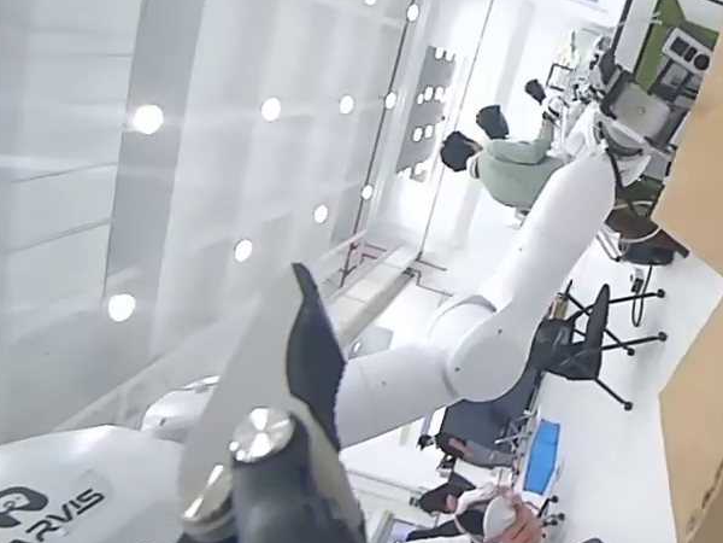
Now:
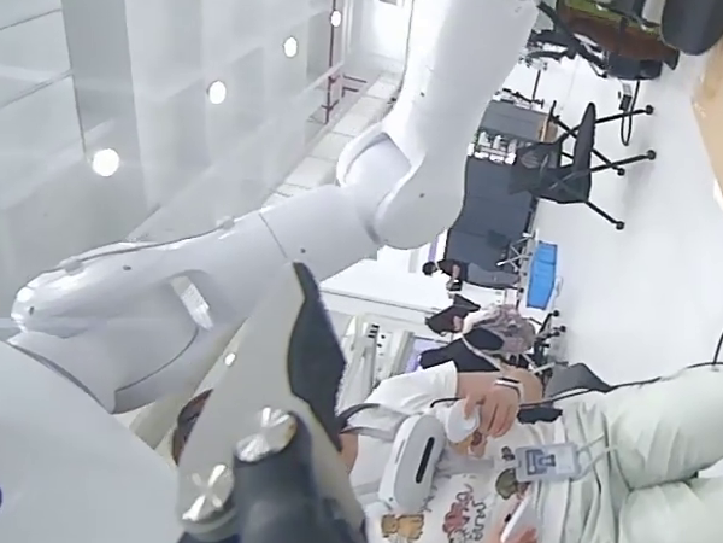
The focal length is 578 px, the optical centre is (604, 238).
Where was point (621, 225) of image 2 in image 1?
[629, 405]
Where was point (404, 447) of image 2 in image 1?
out of view
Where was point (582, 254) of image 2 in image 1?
[586, 433]
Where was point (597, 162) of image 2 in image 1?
[607, 341]
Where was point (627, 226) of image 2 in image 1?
[634, 406]
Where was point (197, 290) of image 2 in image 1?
hidden
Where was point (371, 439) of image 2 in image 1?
out of view
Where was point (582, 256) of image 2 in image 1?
[586, 436]
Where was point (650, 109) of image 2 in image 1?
[661, 292]
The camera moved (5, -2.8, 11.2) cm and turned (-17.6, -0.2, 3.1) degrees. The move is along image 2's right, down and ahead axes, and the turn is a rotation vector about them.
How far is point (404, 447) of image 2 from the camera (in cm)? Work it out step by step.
In image 1: out of view, so can't triangulate
Depth ≈ 91.6 cm
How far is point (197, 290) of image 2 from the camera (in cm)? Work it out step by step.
In image 1: hidden, so can't triangulate
Depth ≈ 49.4 cm
